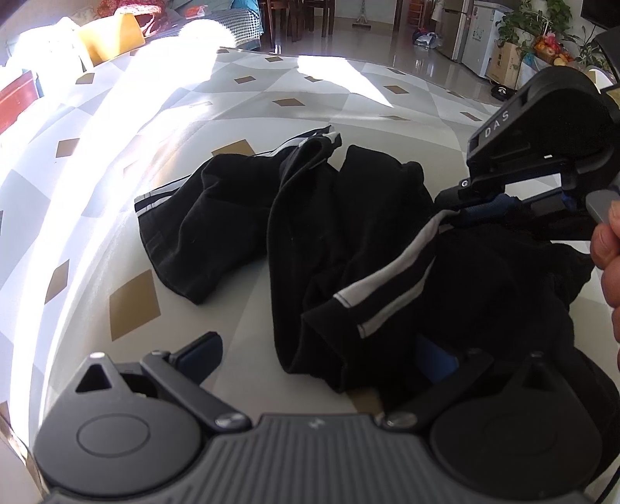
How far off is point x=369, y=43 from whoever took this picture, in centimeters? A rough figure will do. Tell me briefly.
It's roughly 234 centimetres from the lens.
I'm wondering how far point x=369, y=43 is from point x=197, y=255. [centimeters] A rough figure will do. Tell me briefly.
Roughly 326 centimetres.
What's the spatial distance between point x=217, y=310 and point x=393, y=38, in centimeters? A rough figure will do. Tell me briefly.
The distance is about 397 centimetres.
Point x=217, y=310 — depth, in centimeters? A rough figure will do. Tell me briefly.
Approximately 17 centimetres.
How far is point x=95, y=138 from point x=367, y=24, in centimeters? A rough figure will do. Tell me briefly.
About 447 centimetres apart.
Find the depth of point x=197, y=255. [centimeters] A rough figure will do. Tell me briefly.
18 centimetres from the camera.
